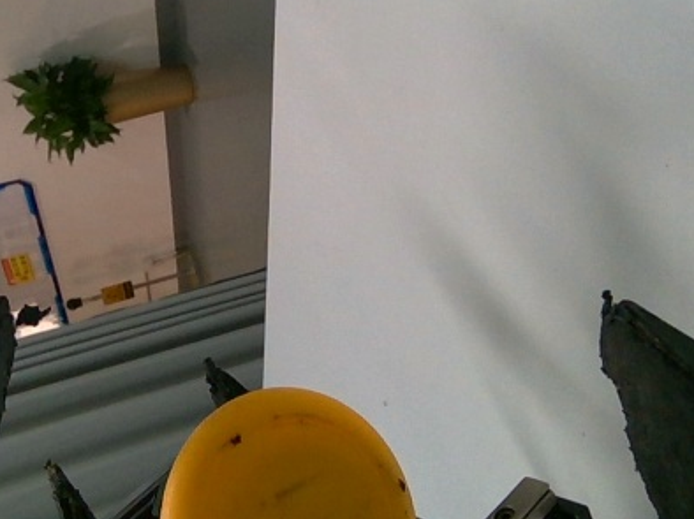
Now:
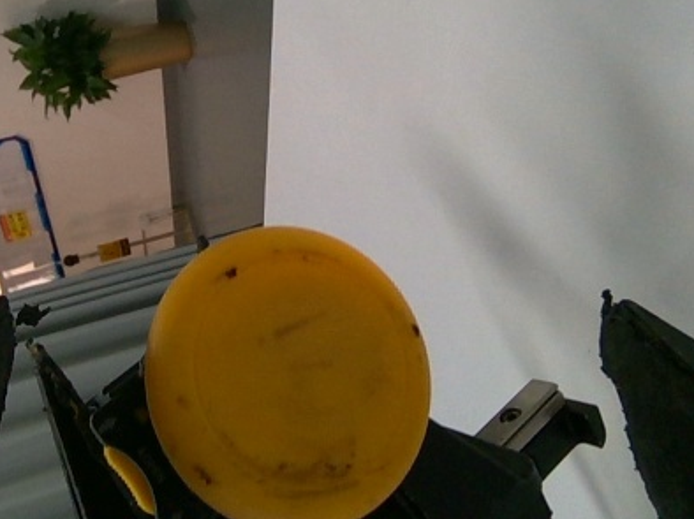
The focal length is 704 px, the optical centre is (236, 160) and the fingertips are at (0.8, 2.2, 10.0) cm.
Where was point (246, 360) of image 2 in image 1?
out of view
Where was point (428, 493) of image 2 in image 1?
out of view
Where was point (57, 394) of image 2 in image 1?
out of view
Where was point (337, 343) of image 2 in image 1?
[331, 503]
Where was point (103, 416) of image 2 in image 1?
out of view
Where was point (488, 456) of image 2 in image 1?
out of view
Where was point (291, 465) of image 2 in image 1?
out of view
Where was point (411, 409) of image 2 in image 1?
out of view
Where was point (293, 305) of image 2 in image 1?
[291, 468]
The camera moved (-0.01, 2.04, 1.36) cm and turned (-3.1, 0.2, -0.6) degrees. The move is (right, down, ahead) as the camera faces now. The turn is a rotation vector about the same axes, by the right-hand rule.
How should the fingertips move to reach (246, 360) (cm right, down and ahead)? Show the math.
Same point in image 1: out of view, so can't triangulate
Depth by eye ≈ 8.4 cm
Right of the camera = (x - centre x) * depth / focal length = (246 - 236) * 8.4 / 704 = 0.1 cm
Down from the camera = (y - centre y) * depth / focal length = (360 - 160) * 8.4 / 704 = 2.4 cm
From the fingertips = (right, down, depth) - fingertips = (0.1, 2.4, 8.4) - (0.8, 2.2, 10.0) = (-0.7, 0.2, -1.6) cm
Between the fingers? yes
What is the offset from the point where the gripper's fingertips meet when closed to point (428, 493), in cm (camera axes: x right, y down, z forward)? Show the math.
Same point in image 1: out of view, so can't triangulate
Depth by eye ≈ 14.4 cm
Right of the camera = (x - centre x) * depth / focal length = (428 - 236) * 14.4 / 704 = 3.9 cm
Down from the camera = (y - centre y) * depth / focal length = (493 - 160) * 14.4 / 704 = 6.8 cm
From the fingertips = (right, down, depth) - fingertips = (3.9, 6.8, 14.4) - (0.8, 2.2, 10.0) = (3.1, 4.6, 4.4) cm
Between the fingers? no
